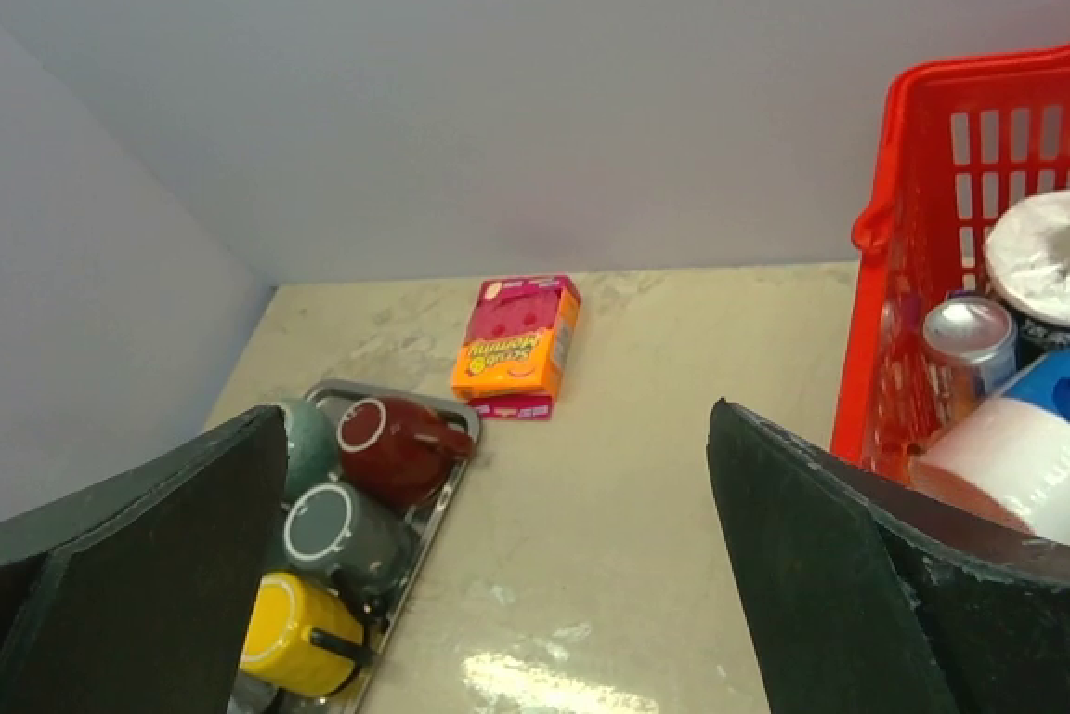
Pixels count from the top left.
**Question:** need width of the small grey ceramic mug at (340,532)
**Answer:** about 0.077 meters

**Question:** How long is it, the small grey ceramic mug at (340,532)?
**Answer:** about 0.122 meters

**Question:** distance from camera to the dark mug at (402,450)?
**Answer:** about 0.695 meters

